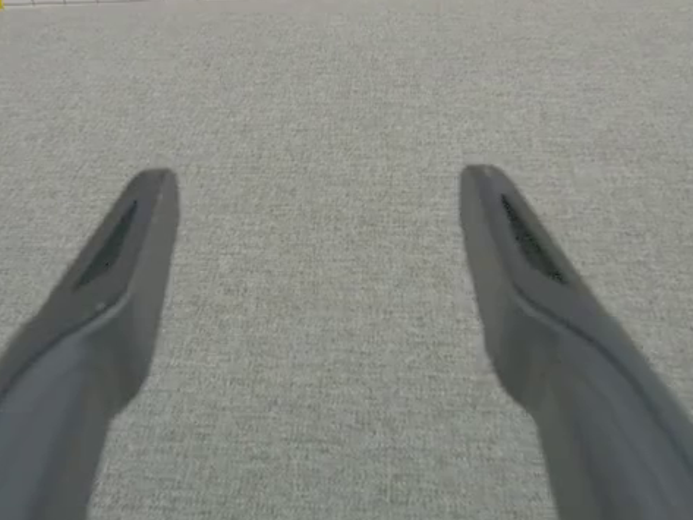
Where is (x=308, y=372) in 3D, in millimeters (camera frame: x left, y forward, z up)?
(12, 219, -32)

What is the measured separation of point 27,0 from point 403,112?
87.7cm

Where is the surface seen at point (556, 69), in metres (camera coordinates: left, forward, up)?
(-0.094, 0.322, 0.086)

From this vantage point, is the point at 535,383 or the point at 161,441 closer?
the point at 535,383

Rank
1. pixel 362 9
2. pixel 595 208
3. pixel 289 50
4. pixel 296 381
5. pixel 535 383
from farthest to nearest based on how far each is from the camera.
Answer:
pixel 362 9
pixel 289 50
pixel 595 208
pixel 296 381
pixel 535 383

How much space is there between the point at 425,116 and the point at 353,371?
128mm

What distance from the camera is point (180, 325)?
23.3 cm

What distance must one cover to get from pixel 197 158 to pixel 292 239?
0.066 m

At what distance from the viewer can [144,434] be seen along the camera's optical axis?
0.209 m

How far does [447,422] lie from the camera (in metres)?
0.205

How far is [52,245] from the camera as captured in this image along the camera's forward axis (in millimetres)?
262

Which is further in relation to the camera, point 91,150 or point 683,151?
point 91,150

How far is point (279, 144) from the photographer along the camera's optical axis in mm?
294

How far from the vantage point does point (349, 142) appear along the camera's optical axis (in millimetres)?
290

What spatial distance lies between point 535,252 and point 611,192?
170 mm

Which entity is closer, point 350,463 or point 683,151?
point 350,463

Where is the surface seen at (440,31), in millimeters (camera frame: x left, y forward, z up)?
(-48, 364, 118)

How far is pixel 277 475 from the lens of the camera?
0.651 feet

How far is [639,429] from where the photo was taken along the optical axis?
8.0cm

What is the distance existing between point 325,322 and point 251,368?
0.027 m

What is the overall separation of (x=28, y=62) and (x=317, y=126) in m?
0.189

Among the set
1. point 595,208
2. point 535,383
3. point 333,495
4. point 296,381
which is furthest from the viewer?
point 595,208

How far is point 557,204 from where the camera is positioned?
0.257 meters
